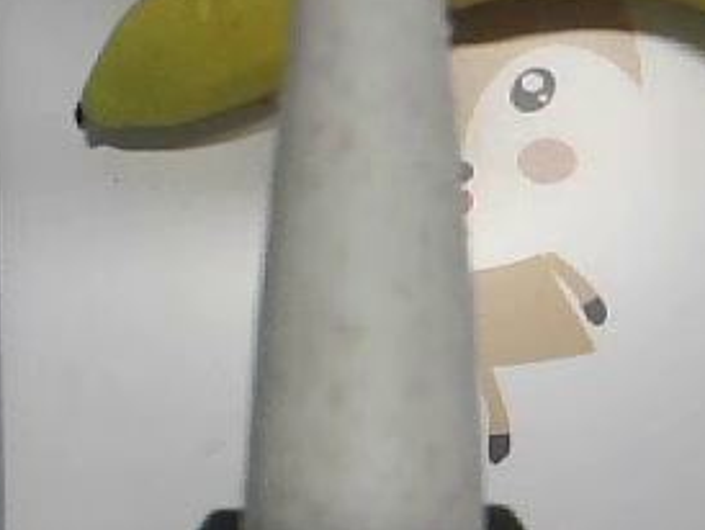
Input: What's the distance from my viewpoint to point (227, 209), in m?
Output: 0.290m.
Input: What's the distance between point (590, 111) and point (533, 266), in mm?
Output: 38mm.
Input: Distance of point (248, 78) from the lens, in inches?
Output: 10.5in.
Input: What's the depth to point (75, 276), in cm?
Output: 28.9cm.
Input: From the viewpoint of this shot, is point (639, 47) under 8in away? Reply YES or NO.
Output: NO.
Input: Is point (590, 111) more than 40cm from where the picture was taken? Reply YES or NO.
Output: NO.
